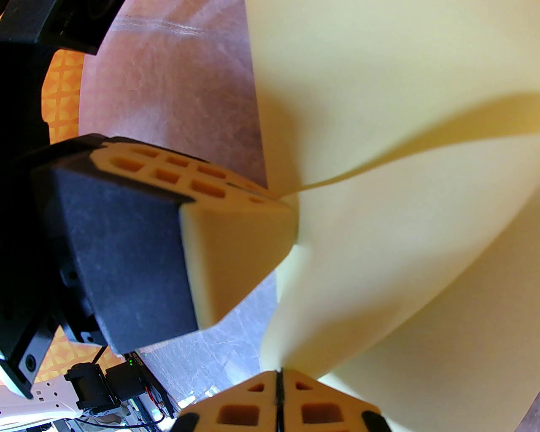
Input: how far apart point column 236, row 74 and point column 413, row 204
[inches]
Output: Best guess: 3.2 inches.
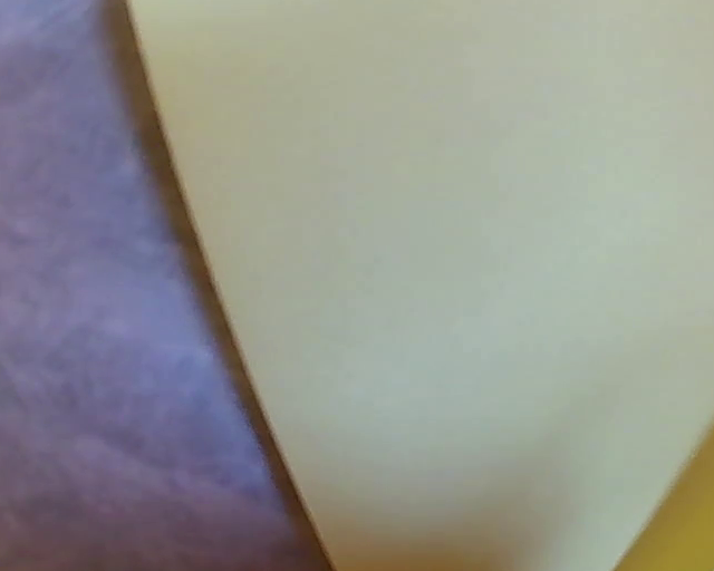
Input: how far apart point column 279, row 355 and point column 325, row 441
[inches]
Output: Best guess: 0.4 inches.
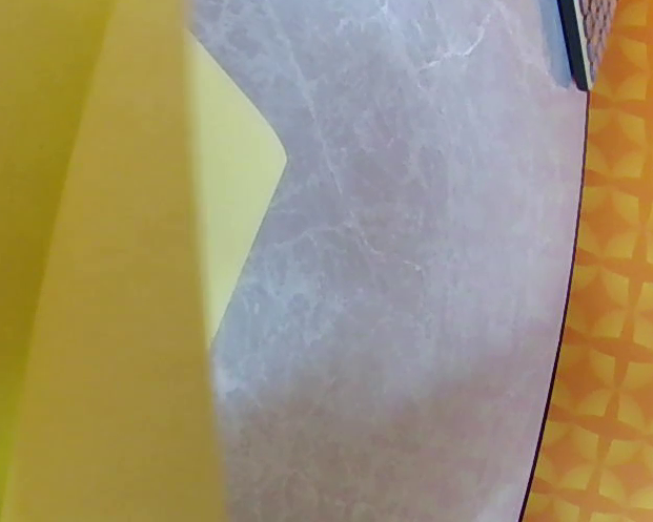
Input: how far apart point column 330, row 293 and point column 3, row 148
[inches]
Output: Best guess: 4.5 inches.
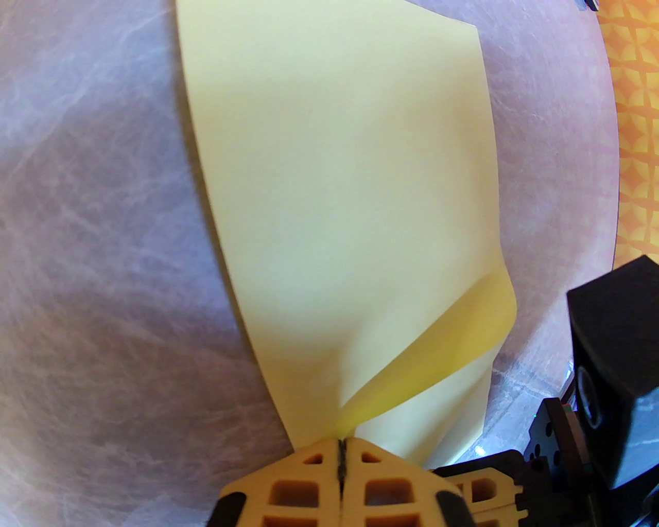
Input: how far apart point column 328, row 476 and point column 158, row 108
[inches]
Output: Best guess: 3.2 inches.
